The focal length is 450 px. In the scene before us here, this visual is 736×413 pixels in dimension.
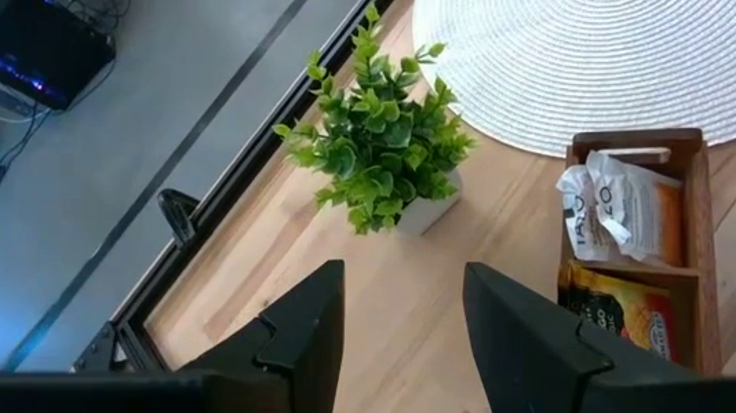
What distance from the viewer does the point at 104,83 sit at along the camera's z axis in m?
2.453

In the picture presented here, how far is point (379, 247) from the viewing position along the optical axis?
1.282 ft

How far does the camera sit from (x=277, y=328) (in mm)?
70

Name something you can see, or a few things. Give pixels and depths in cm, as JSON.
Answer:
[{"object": "small green plant", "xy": [375, 127], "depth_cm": 25.3}]

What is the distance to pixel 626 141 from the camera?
0.936 feet

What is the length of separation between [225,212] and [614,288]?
37.3 centimetres

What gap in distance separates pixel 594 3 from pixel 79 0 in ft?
10.334

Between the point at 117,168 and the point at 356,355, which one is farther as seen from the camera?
the point at 117,168

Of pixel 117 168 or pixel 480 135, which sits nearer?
pixel 480 135

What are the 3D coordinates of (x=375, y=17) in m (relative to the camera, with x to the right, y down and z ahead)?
(0.004, -0.106, 0.249)

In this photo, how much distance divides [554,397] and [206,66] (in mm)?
2314

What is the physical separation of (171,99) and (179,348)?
77.68 inches

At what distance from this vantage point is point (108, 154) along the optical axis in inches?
86.53

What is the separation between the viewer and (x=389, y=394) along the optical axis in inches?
13.47

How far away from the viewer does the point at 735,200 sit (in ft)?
0.950

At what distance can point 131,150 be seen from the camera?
2132mm

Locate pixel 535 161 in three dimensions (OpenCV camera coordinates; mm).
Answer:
(135, -36, 358)

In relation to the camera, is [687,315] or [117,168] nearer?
[687,315]
